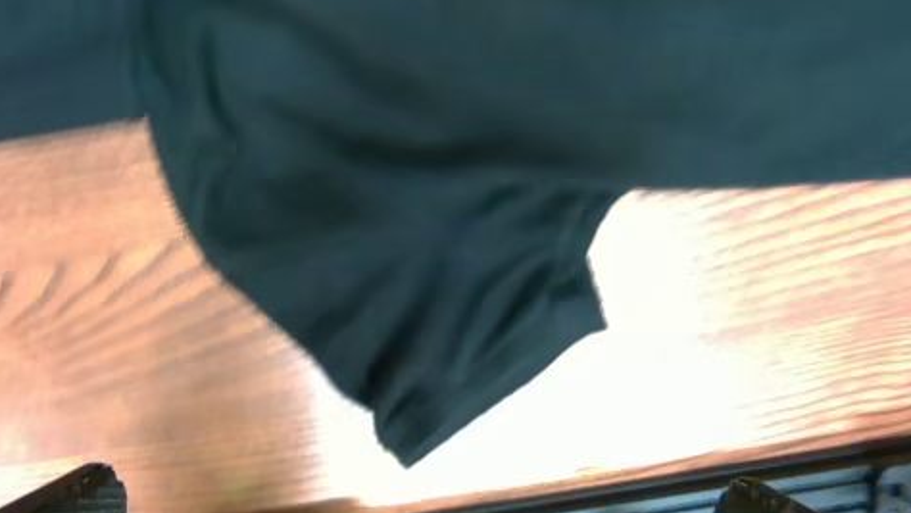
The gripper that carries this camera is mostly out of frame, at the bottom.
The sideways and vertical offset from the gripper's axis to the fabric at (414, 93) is 0.5 centimetres to the left and 2.2 centimetres up.
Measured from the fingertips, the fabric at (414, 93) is 23.0 centimetres away.
